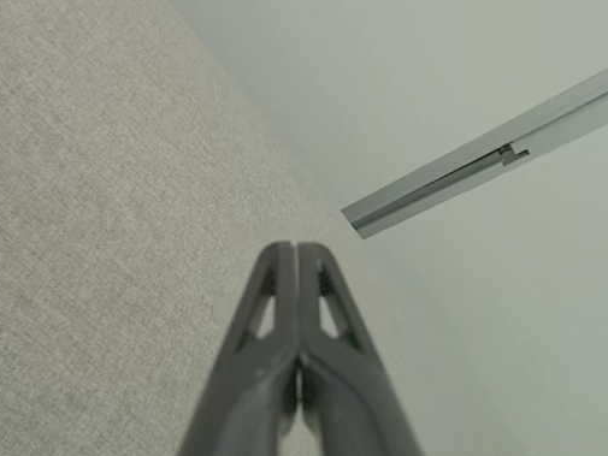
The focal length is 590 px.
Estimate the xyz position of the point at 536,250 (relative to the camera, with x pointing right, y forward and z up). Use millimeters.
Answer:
(338, 855, -33)

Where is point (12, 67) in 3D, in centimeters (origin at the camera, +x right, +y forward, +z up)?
(-11.7, 23.5, 6.4)

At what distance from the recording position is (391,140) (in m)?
0.775

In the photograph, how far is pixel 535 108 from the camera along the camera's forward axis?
2.397 feet

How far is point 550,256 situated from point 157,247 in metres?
0.734

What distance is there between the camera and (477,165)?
0.802 m

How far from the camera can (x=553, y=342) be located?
94.3 centimetres

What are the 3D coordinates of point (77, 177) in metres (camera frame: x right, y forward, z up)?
(-0.090, 0.236, 0.020)

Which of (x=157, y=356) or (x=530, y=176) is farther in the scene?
(x=530, y=176)

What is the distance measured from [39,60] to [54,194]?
68mm

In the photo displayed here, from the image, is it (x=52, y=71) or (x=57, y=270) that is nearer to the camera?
(x=57, y=270)

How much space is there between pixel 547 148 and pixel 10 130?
2.294 ft

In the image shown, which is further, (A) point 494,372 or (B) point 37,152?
(A) point 494,372

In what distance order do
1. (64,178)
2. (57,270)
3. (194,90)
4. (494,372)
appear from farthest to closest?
(494,372), (194,90), (64,178), (57,270)

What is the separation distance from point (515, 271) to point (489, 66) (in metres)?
0.326

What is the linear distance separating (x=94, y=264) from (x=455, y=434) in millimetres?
336

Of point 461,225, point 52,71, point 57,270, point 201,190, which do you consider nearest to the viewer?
point 57,270

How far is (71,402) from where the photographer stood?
7.50 inches

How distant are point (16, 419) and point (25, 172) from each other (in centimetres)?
8.9

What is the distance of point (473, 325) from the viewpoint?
946mm

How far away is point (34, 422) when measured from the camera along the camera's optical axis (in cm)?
17.8

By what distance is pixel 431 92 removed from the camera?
0.731m

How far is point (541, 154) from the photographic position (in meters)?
0.773
